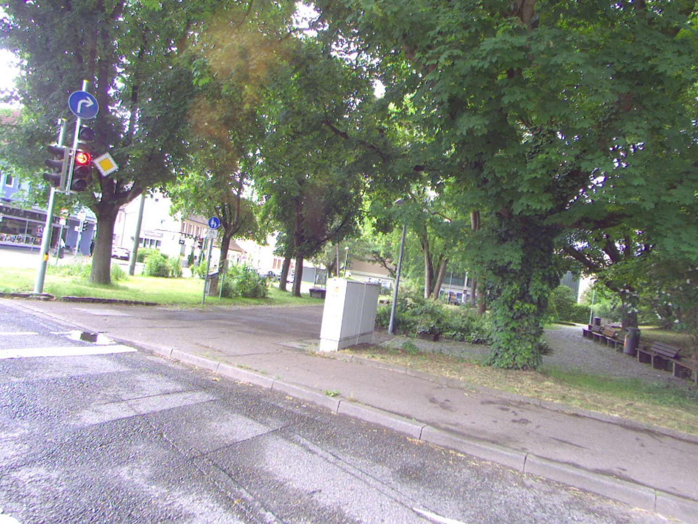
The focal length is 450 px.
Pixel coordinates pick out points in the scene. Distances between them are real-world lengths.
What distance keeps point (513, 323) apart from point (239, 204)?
25283 mm

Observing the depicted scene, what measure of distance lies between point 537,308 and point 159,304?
10.7m

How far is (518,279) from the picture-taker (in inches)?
332

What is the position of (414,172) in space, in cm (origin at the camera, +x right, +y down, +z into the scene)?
(119, -155, 819)

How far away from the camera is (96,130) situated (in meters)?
14.0

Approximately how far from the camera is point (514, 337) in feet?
27.5

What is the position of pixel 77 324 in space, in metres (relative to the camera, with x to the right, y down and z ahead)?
(-4.89, 1.08, 8.37)

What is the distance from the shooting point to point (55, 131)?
13387mm

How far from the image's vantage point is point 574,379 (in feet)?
28.4

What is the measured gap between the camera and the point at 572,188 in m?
8.04

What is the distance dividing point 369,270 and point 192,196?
47474 mm

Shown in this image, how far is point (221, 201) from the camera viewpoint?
32.8m

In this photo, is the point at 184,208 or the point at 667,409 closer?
the point at 667,409

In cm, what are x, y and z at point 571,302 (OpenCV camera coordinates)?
(2097, 366, 4193)

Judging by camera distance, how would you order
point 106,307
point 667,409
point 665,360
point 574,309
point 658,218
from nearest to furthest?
point 658,218 < point 667,409 < point 106,307 < point 665,360 < point 574,309

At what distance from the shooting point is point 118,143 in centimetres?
1475

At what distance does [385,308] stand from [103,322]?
9.71 metres

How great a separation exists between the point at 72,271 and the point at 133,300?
9840 mm

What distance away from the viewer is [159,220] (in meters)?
59.6

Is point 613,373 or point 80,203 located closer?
point 613,373

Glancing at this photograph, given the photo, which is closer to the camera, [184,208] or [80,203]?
[80,203]

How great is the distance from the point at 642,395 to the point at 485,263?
12.0 feet

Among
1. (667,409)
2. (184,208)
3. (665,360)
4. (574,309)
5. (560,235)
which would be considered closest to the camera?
(667,409)
